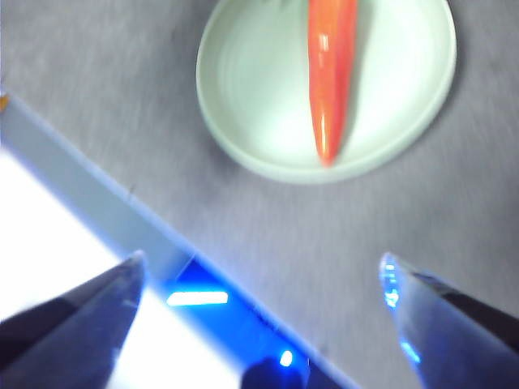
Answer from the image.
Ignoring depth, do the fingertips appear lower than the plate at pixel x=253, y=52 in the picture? yes
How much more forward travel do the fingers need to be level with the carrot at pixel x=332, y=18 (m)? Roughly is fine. 0.18 metres
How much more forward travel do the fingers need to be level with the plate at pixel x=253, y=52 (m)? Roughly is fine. 0.23 metres
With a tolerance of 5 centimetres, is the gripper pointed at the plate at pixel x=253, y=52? no
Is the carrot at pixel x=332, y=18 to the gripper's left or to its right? right
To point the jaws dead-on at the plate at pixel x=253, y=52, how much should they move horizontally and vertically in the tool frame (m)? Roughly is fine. left 0.01 metres, then up 0.07 metres
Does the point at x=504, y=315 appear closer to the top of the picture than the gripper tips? no
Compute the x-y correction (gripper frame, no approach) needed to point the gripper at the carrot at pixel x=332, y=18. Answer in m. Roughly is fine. right 0.05 metres, then up 0.10 metres
